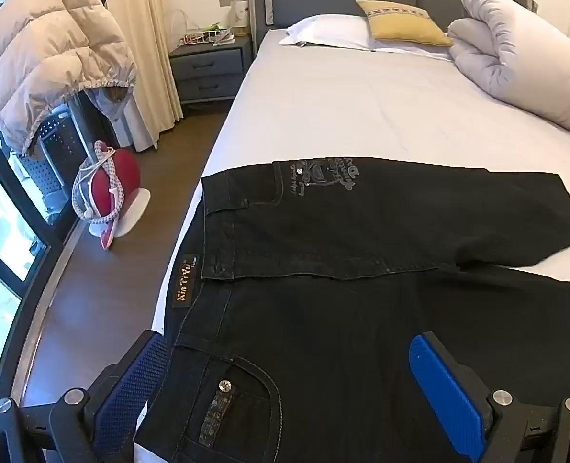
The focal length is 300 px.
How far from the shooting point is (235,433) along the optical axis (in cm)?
20.4

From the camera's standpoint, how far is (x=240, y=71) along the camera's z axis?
1508 millimetres

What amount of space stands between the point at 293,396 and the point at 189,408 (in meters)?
0.094

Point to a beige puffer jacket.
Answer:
(57, 51)

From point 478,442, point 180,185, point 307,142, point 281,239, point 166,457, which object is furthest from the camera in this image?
point 180,185

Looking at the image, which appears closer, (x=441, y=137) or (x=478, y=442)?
(x=478, y=442)

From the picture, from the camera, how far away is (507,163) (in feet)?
1.638

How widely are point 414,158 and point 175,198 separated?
110.5 cm

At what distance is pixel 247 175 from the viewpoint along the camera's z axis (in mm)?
443

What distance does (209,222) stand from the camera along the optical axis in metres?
0.385

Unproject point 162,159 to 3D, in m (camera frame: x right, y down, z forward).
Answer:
(-0.685, -0.413, 1.530)

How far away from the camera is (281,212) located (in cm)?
39.0

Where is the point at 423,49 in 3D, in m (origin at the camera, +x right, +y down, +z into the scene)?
(0.650, -0.889, 1.110)

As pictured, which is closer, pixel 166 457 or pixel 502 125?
pixel 166 457

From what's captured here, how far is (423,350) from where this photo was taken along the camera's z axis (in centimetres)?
9.7

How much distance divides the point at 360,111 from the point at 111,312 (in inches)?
41.12

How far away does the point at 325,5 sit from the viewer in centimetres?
135.4

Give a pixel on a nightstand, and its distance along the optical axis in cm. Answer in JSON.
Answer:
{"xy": [208, 68], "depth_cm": 150.6}

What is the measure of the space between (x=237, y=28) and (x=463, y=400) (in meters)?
1.970
